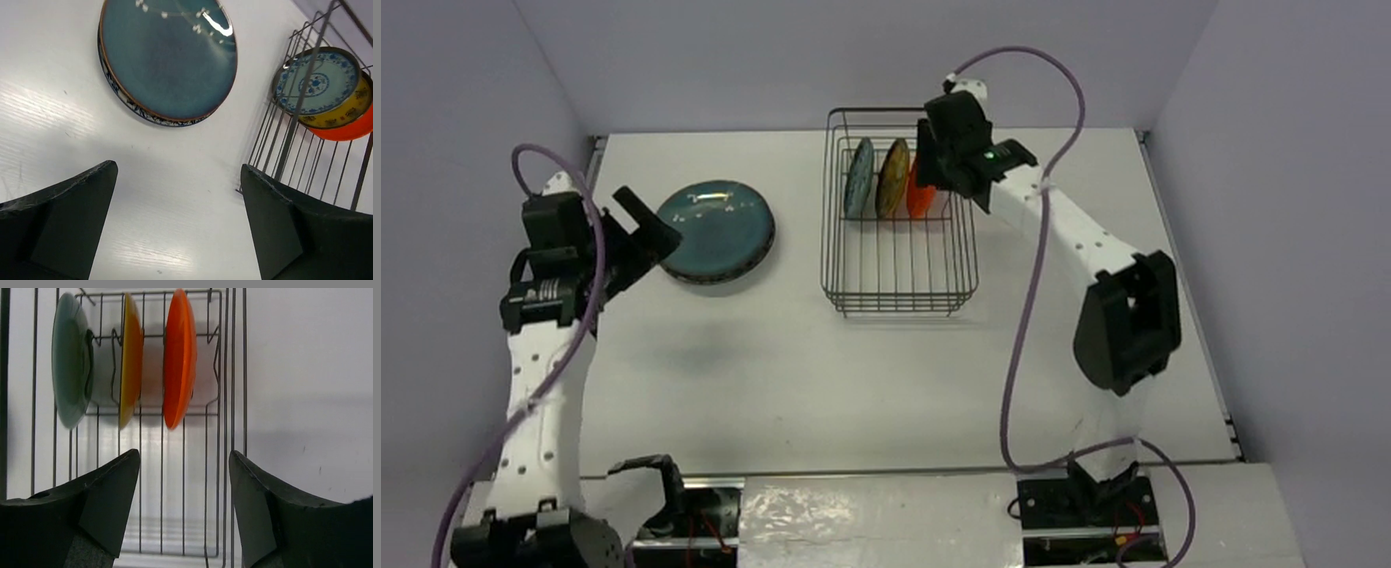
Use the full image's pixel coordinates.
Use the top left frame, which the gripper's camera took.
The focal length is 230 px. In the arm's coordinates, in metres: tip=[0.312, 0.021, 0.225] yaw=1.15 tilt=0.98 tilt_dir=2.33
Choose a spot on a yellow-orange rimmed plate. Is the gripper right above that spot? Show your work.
Yellow-orange rimmed plate: pixel (351, 108)
Going straight down, the gripper lands at: (112, 151)
Offset right in the picture ≈ 0.415 m
Offset up in the picture ≈ 0.081 m
Picture right, in the arm's axes = (cos(yaw), sin(yaw)) = (cos(1.15), sin(1.15)) = (0.408, 0.913)
Picture up, in the arm's axes = (-sin(yaw), cos(yaw)) = (-0.913, 0.408)
Move = offset right * picture right + offset up * picture up = 0.415 * (0.408, 0.913) + 0.081 * (-0.913, 0.408) = (0.095, 0.412) m
New position = tip + move = (0.312, 0.021) + (0.095, 0.412) = (0.407, 0.433) m
Length of the move = sqrt(0.095^2 + 0.412^2) = 0.423 m
Lined up (within 0.02 m)? 0.423 >= 0.02, so no
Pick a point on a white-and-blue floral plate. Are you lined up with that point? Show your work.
White-and-blue floral plate: pixel (318, 82)
Going straight down, the gripper lands at: (112, 151)
Offset right in the picture ≈ 0.370 m
Offset up in the picture ≈ 0.133 m
Picture right, in the arm's axes = (cos(yaw), sin(yaw)) = (cos(1.15), sin(1.15)) = (0.408, 0.913)
Picture up, in the arm's axes = (-sin(yaw), cos(yaw)) = (-0.913, 0.408)
Move = offset right * picture right + offset up * picture up = 0.370 * (0.408, 0.913) + 0.133 * (-0.913, 0.408) = (0.030, 0.392) m
New position = tip + move = (0.312, 0.021) + (0.030, 0.392) = (0.342, 0.413) m
Length of the move = sqrt(0.030^2 + 0.392^2) = 0.393 m
Lined up (within 0.02 m)? 0.393 >= 0.02, so no
